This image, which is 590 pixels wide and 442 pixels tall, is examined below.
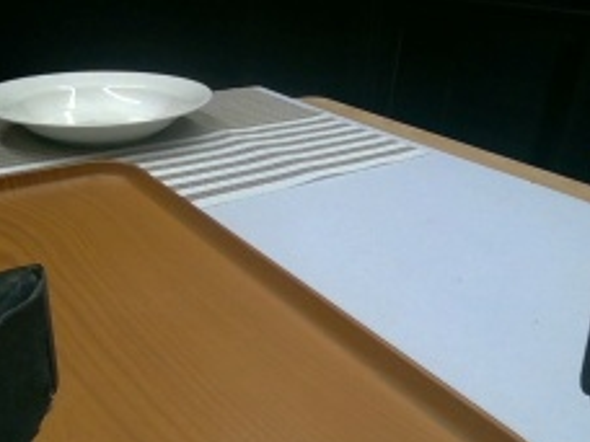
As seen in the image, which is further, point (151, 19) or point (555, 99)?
point (555, 99)

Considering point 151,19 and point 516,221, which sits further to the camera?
point 151,19

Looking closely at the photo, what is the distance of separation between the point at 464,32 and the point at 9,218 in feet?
4.03

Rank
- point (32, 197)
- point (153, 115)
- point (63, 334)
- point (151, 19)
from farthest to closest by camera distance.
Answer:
point (151, 19) → point (153, 115) → point (32, 197) → point (63, 334)

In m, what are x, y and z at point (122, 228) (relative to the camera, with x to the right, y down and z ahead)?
(-0.107, 0.005, 0.346)

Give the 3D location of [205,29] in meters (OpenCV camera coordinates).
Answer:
(-0.147, -0.313, 0.931)

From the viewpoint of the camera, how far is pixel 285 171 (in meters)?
0.47

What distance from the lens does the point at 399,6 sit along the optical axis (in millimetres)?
1332

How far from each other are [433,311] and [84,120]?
0.42m

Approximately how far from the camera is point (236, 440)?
0.20 m

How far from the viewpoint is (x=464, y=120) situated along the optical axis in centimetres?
141.3

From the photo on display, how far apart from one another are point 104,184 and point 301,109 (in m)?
0.30

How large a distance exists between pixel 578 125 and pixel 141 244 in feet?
4.25

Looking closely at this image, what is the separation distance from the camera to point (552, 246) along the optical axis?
37.2 cm

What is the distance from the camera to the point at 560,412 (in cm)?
23.1

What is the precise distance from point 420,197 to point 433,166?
79mm

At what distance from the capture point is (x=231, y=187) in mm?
430

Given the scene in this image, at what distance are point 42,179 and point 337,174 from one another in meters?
0.23

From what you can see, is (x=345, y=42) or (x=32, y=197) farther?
(x=345, y=42)

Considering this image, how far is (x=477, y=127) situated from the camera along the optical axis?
140.6cm

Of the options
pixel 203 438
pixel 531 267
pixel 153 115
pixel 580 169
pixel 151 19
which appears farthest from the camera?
pixel 580 169

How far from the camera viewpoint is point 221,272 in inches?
12.07

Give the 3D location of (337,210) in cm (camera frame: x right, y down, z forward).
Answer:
(3.0, -0.7, 40.3)
